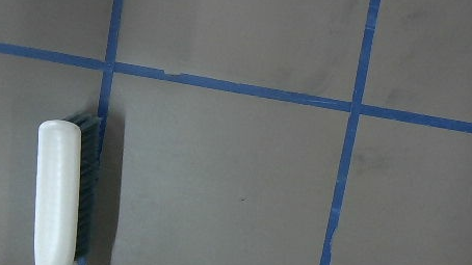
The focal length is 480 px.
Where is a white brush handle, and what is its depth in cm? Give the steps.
Pixel: (59, 136)
Edges: (35, 248), (74, 251)
Size in the image = sqrt((74 - 35)^2 + (251 - 248)^2) = 39 px
True size: about 3.4 cm
Distance from the camera = focal length * true size / size in the image = 480 * 3.4 / 39 = 41.8 cm
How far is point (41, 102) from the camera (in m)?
0.475
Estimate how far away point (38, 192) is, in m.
0.432
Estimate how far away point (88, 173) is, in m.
0.468
